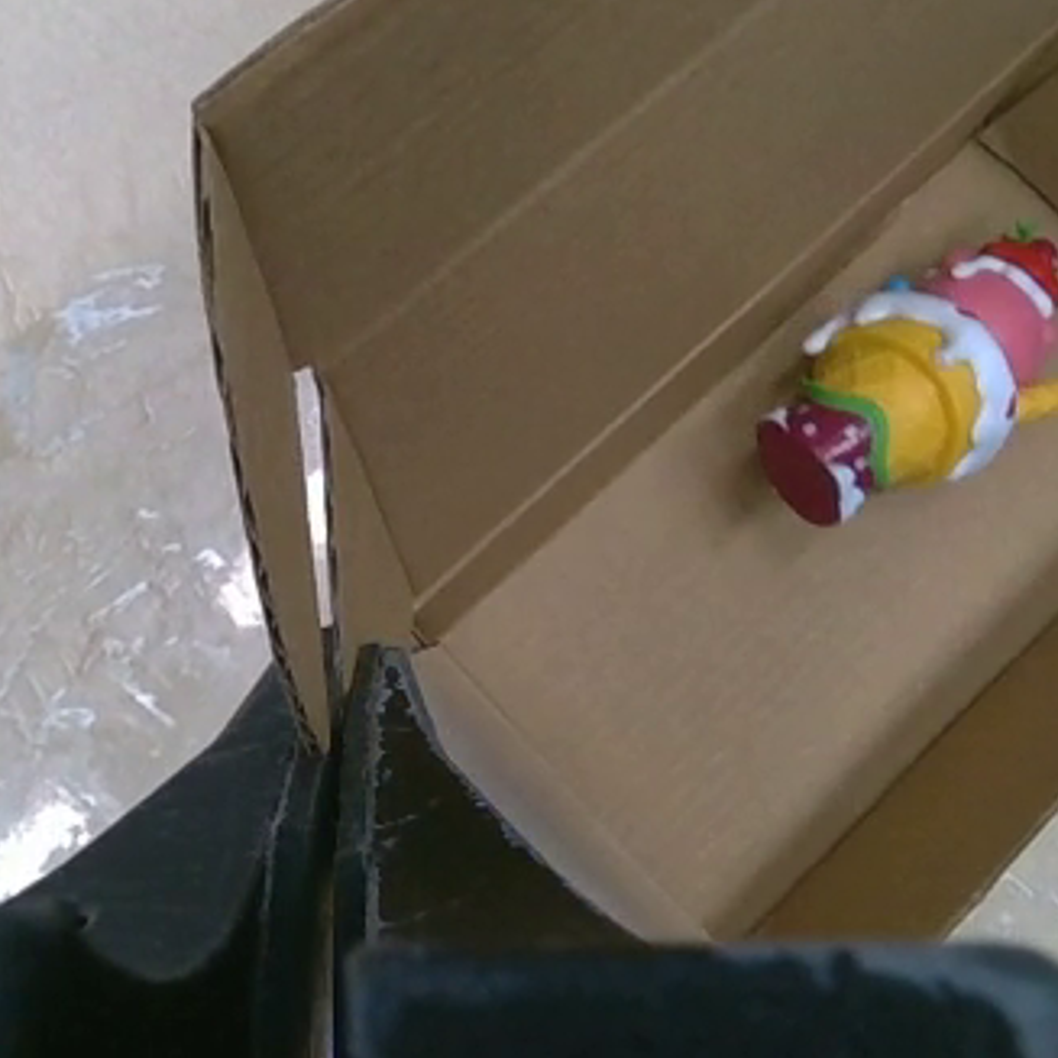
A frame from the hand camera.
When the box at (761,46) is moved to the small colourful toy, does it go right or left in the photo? right
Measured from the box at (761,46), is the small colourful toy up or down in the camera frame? down
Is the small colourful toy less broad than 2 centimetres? No.
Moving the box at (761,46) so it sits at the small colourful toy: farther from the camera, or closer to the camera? farther
